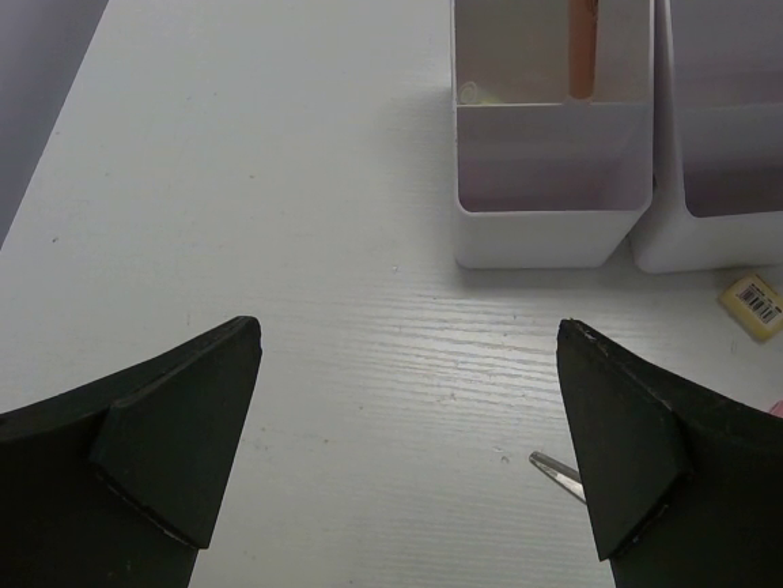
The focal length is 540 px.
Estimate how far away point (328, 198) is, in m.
0.345
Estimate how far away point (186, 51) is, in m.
0.399
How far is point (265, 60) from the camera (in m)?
0.392
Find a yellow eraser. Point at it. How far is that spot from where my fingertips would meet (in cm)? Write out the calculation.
Where the fingertips would meet: pixel (405, 330), depth ≈ 14.9 cm
Yellow eraser: pixel (751, 300), depth ≈ 29.4 cm
Ahead = object depth - fingertip depth = 29.4 - 14.9 = 14.5 cm
Right of the fingertips ≈ 18.7 cm
Down from the fingertips ≈ 0.0 cm
Total distance = √(ahead² + right² + down²) = √(14.5² + 18.7² + 0.0²) = 23.7 cm
